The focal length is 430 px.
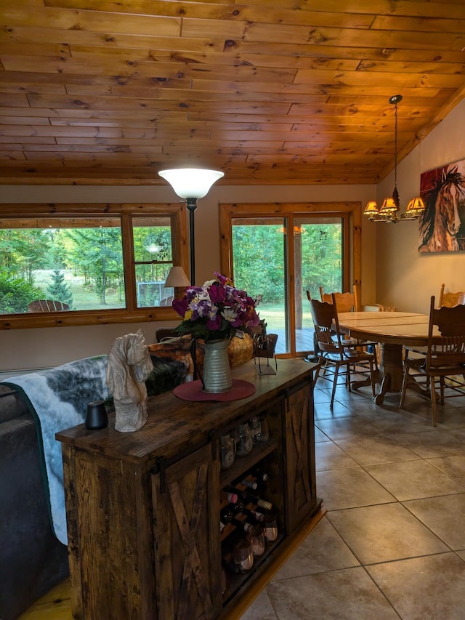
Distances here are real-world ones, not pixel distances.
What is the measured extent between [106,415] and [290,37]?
3.21 metres

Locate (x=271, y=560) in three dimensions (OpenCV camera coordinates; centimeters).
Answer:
(17, 110, 187)

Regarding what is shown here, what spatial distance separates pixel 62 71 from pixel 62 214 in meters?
1.98

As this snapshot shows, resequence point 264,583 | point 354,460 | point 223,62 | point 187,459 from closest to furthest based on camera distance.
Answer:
point 187,459 < point 264,583 < point 354,460 < point 223,62

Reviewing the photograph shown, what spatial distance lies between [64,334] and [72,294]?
50cm

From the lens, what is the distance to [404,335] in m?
3.38

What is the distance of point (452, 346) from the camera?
141 inches

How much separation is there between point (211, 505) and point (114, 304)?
4188 mm

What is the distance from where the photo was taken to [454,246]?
431cm

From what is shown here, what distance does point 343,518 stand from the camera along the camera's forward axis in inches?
87.2

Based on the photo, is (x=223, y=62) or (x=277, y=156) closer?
(x=223, y=62)

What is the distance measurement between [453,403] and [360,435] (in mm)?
1270

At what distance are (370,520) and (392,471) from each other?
0.57 m

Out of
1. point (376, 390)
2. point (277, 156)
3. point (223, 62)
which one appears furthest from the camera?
point (277, 156)

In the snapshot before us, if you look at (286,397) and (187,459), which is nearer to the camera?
(187,459)

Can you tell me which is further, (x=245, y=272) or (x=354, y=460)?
(x=245, y=272)

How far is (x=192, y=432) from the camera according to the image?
137 centimetres

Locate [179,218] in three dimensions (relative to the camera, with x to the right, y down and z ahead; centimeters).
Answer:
(-66, -115, 536)

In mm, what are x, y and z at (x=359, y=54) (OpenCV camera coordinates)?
(1065, -2143, 3584)

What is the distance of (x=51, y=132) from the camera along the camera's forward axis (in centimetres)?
420

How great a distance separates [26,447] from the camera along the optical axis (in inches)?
59.9

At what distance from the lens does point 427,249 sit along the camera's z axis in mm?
4758

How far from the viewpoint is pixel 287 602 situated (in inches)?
66.1
